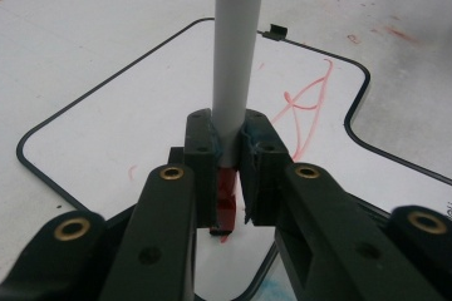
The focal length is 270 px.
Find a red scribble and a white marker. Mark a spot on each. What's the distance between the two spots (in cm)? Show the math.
Red scribble: pixel (322, 80), depth ≈ 19.9 cm
White marker: pixel (230, 53), depth ≈ 8.4 cm
Difference in the image plane ≈ 7.9 cm
Depth difference = 19.9 − 8.4 = 11.5 cm
Distance = √(difference in the image plane² + depth difference²) = √(7.9² + 11.5²) = 14.0 cm
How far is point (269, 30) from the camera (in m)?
0.26
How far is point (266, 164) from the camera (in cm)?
8.2
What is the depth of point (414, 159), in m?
0.16
